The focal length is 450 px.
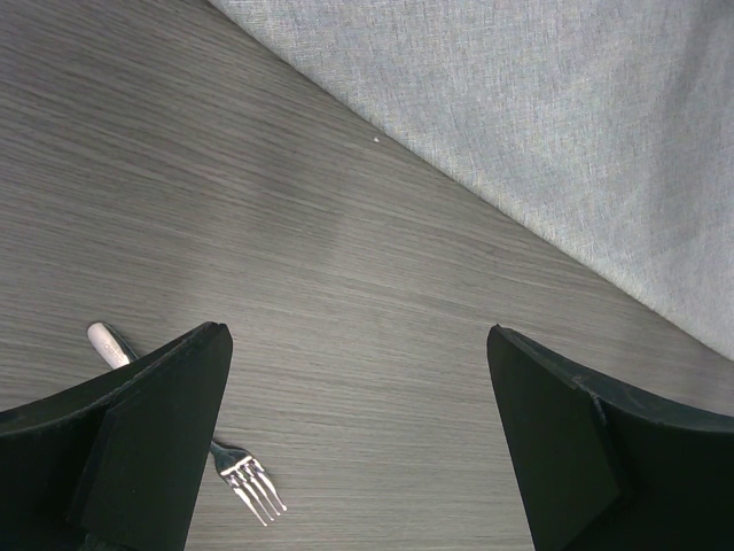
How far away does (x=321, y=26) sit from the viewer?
0.788ft

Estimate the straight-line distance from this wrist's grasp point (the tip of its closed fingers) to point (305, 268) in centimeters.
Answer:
13.0

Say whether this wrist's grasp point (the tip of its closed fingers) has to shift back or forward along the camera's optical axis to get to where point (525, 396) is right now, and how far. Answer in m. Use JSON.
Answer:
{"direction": "back", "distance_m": 0.035}

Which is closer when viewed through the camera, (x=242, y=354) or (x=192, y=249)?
(x=192, y=249)

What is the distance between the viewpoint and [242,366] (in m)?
0.28

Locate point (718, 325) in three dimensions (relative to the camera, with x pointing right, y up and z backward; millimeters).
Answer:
(330, -45, -419)

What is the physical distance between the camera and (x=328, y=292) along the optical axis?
0.922 feet

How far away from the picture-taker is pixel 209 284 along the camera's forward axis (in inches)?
10.07

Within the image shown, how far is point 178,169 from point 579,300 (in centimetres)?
30.0

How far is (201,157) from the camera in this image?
0.779ft

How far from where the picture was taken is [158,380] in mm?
96

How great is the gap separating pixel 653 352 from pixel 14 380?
470 millimetres

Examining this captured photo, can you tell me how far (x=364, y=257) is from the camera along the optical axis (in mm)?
283

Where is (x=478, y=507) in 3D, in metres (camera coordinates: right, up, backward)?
(0.093, -0.193, -0.375)

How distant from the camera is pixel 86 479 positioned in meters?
0.07

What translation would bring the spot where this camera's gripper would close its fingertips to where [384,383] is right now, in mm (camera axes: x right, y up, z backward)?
(15, -55, -163)

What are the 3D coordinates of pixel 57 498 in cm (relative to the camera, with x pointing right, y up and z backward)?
(-4.5, -3.2, -6.5)

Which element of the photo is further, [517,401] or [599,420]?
[517,401]

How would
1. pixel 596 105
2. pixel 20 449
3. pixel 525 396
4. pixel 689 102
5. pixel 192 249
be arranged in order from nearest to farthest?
pixel 20 449, pixel 525 396, pixel 192 249, pixel 596 105, pixel 689 102

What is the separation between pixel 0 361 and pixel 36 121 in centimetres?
12.3

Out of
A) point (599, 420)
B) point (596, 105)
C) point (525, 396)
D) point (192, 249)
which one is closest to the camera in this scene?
point (599, 420)

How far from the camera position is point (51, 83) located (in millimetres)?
208

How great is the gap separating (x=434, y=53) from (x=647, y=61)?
16.8cm

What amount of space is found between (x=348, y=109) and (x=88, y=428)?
0.22 metres

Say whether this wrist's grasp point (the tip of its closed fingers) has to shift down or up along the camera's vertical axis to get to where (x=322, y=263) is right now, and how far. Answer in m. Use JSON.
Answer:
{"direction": "up", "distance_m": 0.027}

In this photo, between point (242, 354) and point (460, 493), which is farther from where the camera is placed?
point (460, 493)

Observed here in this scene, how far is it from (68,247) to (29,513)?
202mm
